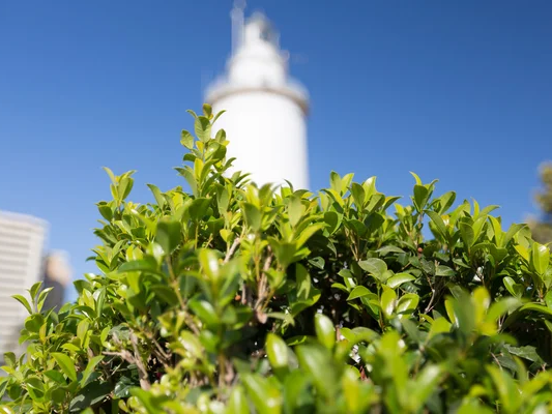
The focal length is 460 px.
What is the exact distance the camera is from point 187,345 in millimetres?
1063

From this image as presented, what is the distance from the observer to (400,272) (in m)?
1.53

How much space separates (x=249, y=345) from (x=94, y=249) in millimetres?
898

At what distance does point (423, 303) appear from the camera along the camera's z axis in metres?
1.63

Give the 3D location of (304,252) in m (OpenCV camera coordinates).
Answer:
(0.07, 0.11, 1.16)

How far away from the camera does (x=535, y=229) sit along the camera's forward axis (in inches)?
645

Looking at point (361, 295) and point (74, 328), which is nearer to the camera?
point (361, 295)

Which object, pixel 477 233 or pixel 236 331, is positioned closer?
pixel 236 331

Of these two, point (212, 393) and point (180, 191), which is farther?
point (180, 191)

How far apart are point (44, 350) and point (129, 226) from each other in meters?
0.49

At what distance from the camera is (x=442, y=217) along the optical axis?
164cm

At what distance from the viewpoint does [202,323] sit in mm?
1045

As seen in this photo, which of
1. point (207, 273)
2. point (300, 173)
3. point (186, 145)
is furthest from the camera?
point (300, 173)

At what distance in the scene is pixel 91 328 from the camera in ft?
4.98

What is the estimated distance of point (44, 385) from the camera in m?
1.38

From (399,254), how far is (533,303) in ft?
1.47

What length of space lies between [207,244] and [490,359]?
87cm

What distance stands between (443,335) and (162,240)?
646 millimetres

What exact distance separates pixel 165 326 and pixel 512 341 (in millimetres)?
735

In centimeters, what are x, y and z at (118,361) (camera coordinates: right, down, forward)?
(-53, 52, 157)

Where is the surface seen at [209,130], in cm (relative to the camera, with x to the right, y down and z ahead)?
(-23, -26, 158)

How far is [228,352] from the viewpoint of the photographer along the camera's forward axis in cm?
99

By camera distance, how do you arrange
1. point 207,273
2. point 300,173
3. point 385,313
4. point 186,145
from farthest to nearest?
point 300,173
point 186,145
point 385,313
point 207,273
